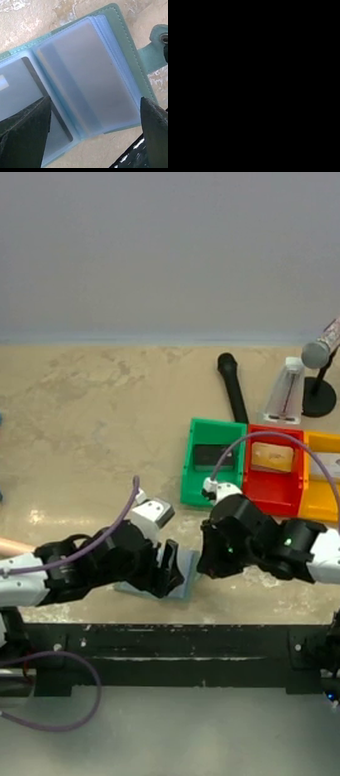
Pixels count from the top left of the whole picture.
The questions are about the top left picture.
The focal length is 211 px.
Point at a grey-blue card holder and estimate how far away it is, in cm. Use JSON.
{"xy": [66, 82], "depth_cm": 16.6}
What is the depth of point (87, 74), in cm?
16.0
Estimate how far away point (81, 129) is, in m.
0.18
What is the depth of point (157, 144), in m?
0.10
